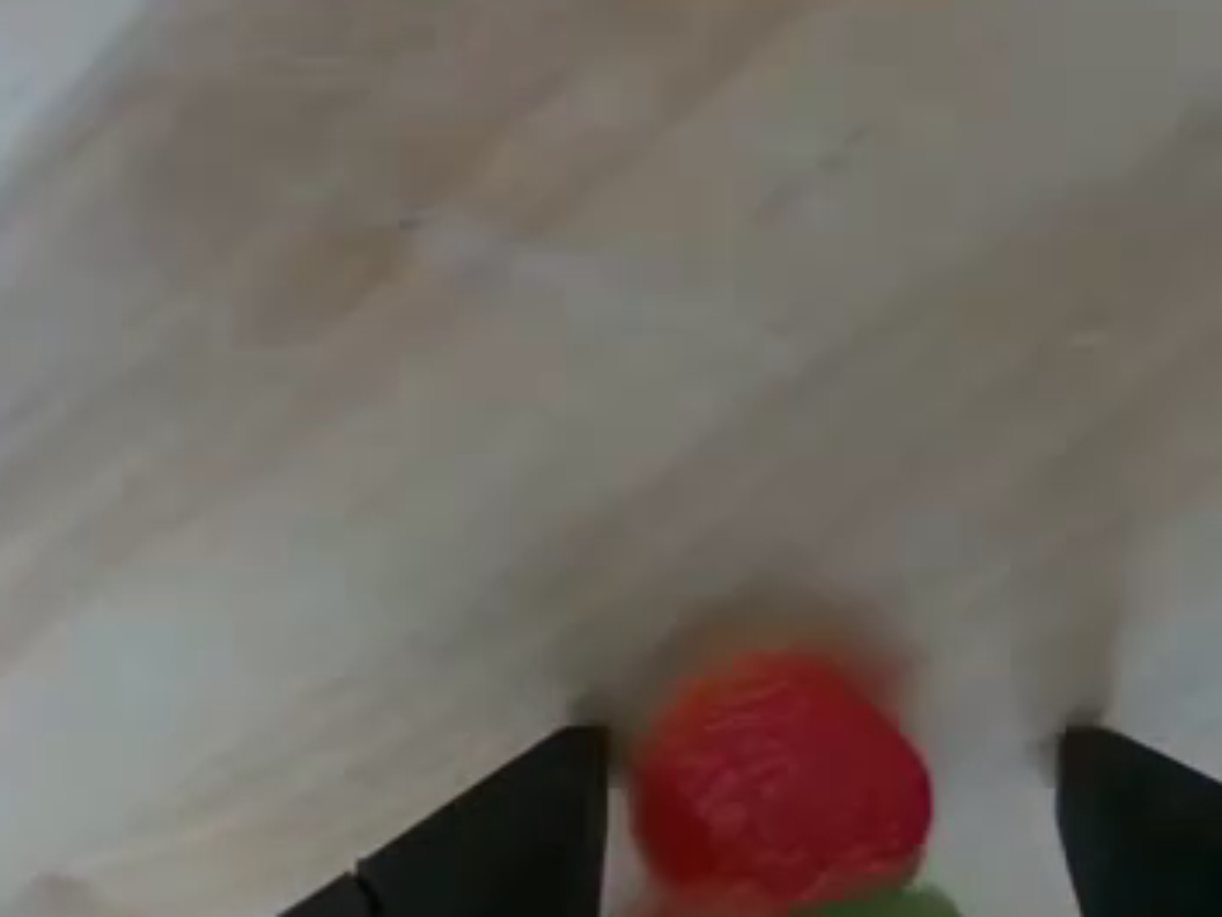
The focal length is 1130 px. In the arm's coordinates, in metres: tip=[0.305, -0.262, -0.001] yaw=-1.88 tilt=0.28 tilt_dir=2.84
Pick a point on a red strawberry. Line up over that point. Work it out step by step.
Red strawberry: at (782, 790)
Spot straight below the gripper: (845, 787)
Error right in the picture ~ -0.006 m
Error up in the picture ~ 0.010 m
Picture right, in the arm's axes = (cos(yaw), sin(yaw)) = (cos(-1.88), sin(-1.88)) = (-0.304, -0.953)
Picture up, in the arm's axes = (-sin(yaw), cos(yaw)) = (0.953, -0.304)
Move = error right * picture right + error up * picture up = -0.006 * (-0.304, -0.953) + 0.010 * (0.953, -0.304) = (0.011, 0.003) m
Goal = tip + move = (0.305, -0.262) + (0.011, 0.003) = (0.316, -0.259) m
Distance to move = sqrt(0.011**2 + 0.003**2) = 0.011 m
Already lined up (within 0.02 m)? 0.011 < 0.02, so yes
